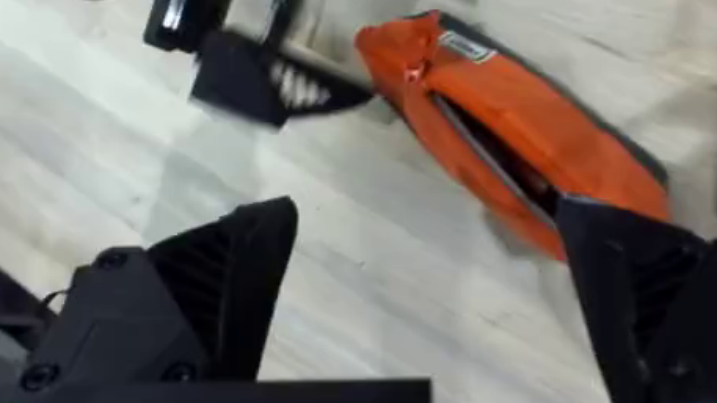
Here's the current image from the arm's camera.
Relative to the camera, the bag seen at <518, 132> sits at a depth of 0.297 m.
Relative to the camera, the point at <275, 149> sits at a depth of 0.492 m.
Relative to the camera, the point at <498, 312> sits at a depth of 0.419 m.
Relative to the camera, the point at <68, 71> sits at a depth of 0.594 m.
